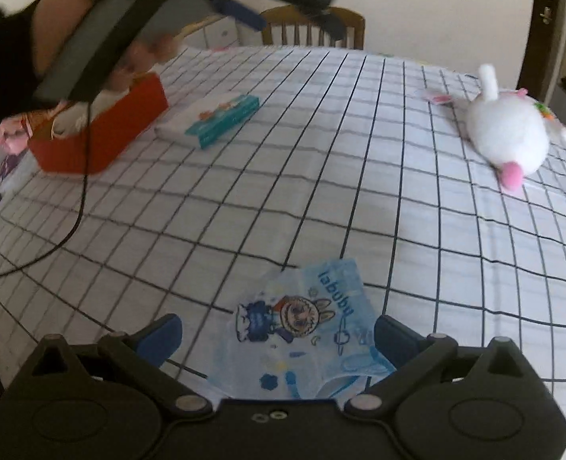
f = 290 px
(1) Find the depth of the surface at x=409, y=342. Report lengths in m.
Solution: ~0.093m.
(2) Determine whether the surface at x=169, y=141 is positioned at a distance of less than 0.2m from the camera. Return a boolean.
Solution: False
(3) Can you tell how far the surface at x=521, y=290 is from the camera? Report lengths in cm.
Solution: ~17.7cm.
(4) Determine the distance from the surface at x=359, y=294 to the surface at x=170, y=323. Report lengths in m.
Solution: ~0.120m.
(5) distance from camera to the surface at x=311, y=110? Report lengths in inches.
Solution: ~14.3in.
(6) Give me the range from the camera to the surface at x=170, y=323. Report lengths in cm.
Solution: ~11.0cm.
